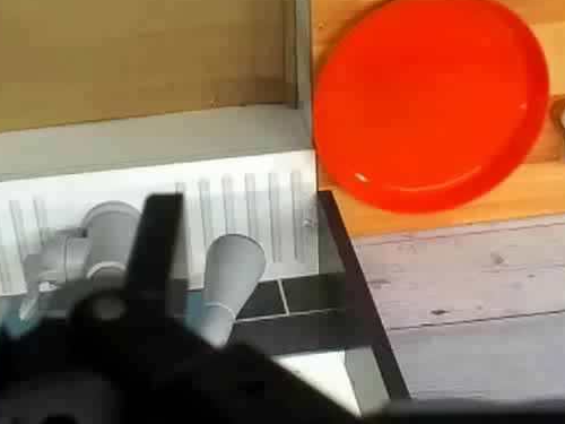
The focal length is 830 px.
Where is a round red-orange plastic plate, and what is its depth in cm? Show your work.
Pixel: (432, 95)
Edge pixels: (313, 102), (547, 102)
Size in pixels = 547 - 313 = 234 px
Real size ≈ 18.3 cm
Distance from the camera = focal length · real size / size in pixels = 830 · 18.3 / 234 = 64.9 cm
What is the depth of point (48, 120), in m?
0.723
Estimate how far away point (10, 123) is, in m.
0.720
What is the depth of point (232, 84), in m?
0.730
